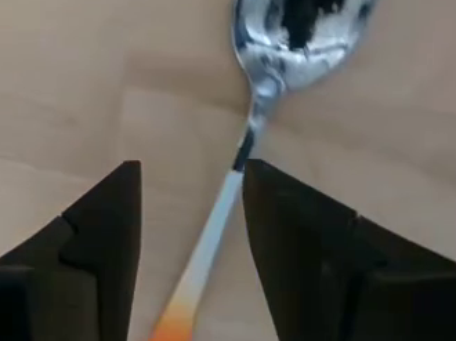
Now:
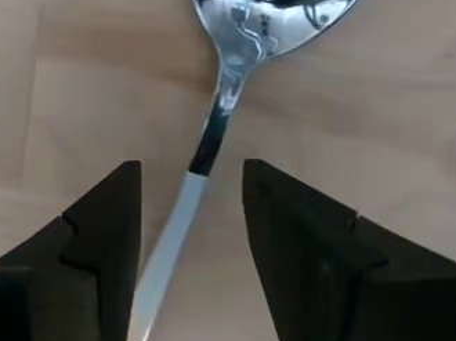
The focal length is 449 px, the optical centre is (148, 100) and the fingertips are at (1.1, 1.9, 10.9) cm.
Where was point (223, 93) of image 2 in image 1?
[254, 114]
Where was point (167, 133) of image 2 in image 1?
[215, 143]
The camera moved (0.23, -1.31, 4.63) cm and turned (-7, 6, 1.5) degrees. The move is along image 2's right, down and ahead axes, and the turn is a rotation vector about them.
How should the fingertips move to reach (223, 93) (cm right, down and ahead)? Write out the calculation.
Same point in image 1: (254, 114)
Lens distortion: small
Without the rotation = (254, 114) rotated by (7, -6, -1.5) degrees = (205, 57)
Parallax in y = 57 - 93 = -36 px
Pixels from centre = 57 - 100 = -43 px
Depth = (focal length * move down - pixels from centre * move ahead) / parallax = (449 * (-1.31) - (-43) * 4.63) / (-36) = (-588.19 - (-199.09)) / (-36) = -389.1 / (-36) = 10.8 cm
Right of the camera = (x - centre x) * depth / focal length = (223 - 148) * 10.8 / 449 = 1.8 cm
Down from the camera = (y - centre y) * depth / focal length = (93 - 100) * 10.8 / 449 = -0.2 cm
From the fingertips = (right, down, depth) - fingertips = (1.8, -0.2, 10.8) - (1.1, 1.9, 10.9) = (0.7, -2.1, -0.1) cm
Between the fingers? no
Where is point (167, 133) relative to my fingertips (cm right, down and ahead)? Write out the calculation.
Same point in image 1: (215, 143)
Lens distortion: small
Without the rotation = (215, 143) rotated by (7, -6, -1.5) degrees = (168, 87)
Parallax in y = 87 - 133 = -46 px
Pixels from centre = 87 - 100 = -13 px
Depth = (focal length * move down - pixels from centre * move ahead) / parallax = (449 * (-1.31) - (-13) * 4.63) / (-46) = (-588.19 - (-60.19)) / (-46) = -528 / (-46) = 11.5 cm
Right of the camera = (x - centre x) * depth / focal length = (167 - 148) * 11.5 / 449 = 0.5 cm
Down from the camera = (y - centre y) * depth / focal length = (133 - 100) * 11.5 / 449 = 0.8 cm
From the fingertips = (right, down, depth) - fingertips = (0.5, 0.8, 11.5) - (1.1, 1.9, 10.9) = (-0.6, -1.1, 0.6) cm
Between the fingers? maybe
